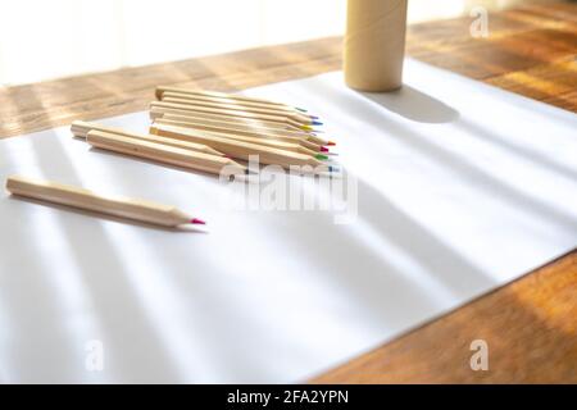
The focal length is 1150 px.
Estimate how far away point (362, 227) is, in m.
0.492
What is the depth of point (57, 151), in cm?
55.7
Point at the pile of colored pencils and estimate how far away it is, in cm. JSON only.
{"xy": [219, 133], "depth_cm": 55.7}
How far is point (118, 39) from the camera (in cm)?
80.8
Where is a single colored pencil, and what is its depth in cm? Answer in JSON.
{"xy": [99, 201], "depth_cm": 49.7}
